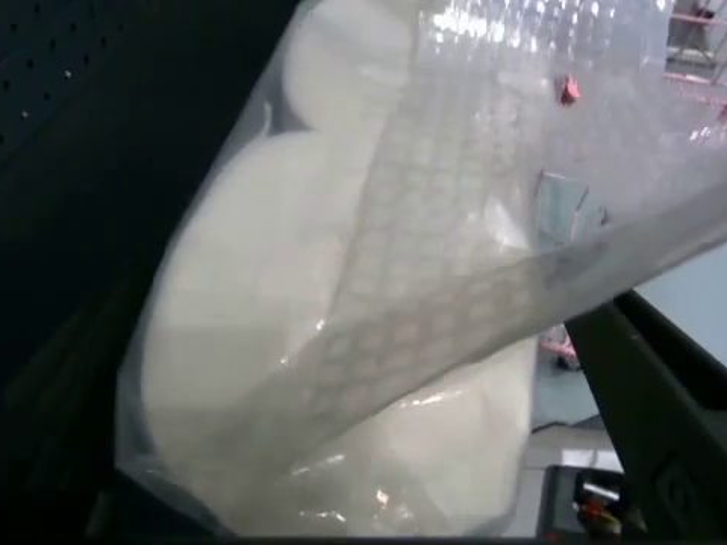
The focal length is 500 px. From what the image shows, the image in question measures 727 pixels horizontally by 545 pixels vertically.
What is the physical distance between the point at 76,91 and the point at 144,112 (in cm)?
4.8

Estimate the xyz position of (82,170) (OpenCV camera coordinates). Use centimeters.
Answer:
(-19.5, -7.1, 33.1)

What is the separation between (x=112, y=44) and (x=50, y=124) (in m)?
0.088

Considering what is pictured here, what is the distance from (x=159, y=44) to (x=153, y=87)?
0.043 meters

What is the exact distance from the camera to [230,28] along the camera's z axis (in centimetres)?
44.9

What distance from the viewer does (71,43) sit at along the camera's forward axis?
0.338 metres

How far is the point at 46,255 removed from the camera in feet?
0.974

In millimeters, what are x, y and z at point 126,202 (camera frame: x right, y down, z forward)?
(-164, -49, 333)

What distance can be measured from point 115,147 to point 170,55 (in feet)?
0.343

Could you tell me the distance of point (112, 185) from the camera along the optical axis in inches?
13.25

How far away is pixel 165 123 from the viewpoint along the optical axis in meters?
0.376

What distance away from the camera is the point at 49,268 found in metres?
0.293

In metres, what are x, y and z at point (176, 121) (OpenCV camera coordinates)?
(-0.147, -0.118, 0.380)

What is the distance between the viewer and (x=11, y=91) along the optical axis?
0.302 metres

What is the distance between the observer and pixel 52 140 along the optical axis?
32.9 centimetres

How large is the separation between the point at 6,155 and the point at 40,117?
0.036 m

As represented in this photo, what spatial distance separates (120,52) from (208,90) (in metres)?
0.072

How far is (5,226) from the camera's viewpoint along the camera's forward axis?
29.4cm
